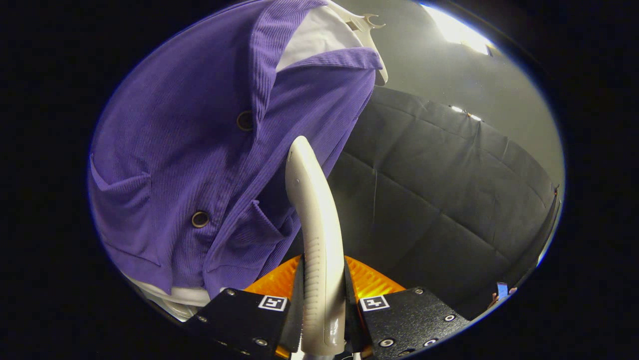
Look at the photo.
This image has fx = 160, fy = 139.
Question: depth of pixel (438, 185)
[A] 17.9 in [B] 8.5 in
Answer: A

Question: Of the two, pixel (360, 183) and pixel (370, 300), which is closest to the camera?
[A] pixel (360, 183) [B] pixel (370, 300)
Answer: B

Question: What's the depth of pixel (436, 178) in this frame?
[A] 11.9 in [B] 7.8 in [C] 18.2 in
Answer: C

